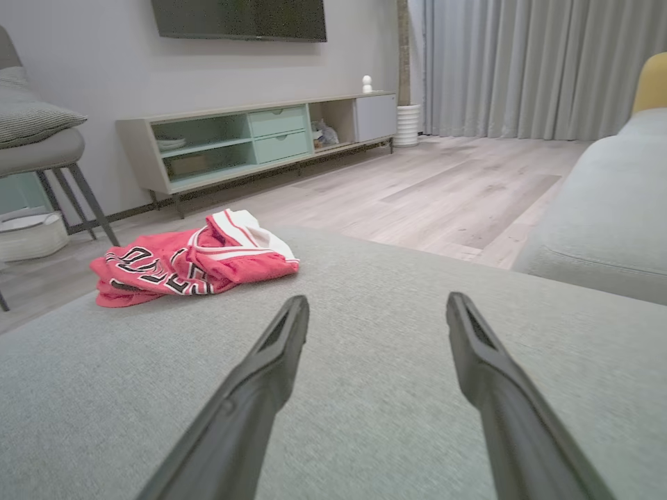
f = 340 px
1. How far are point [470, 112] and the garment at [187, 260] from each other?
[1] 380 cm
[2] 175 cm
1
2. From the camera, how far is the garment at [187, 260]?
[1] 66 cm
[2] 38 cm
2
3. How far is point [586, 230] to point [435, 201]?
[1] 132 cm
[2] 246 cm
1
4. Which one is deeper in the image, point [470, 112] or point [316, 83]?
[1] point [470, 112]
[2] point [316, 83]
1
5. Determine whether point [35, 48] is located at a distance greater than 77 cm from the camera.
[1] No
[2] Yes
2
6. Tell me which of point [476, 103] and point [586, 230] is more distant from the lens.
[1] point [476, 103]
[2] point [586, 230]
1
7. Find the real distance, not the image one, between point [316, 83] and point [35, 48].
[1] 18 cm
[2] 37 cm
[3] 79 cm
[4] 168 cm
4
